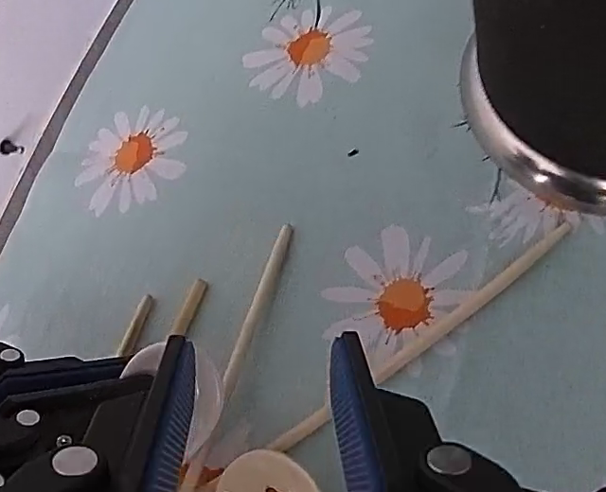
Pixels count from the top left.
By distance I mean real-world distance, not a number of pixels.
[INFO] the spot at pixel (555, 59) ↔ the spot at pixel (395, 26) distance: 12cm
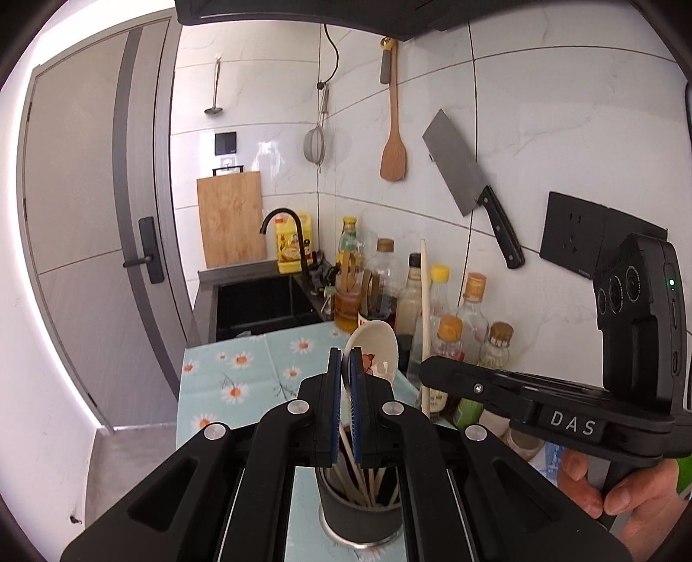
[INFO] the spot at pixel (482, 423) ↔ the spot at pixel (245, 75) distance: 127cm
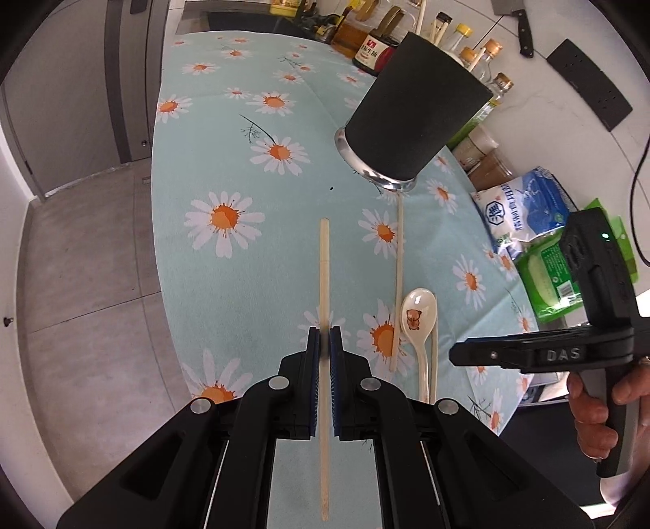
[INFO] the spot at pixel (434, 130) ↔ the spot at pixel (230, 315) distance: 25cm
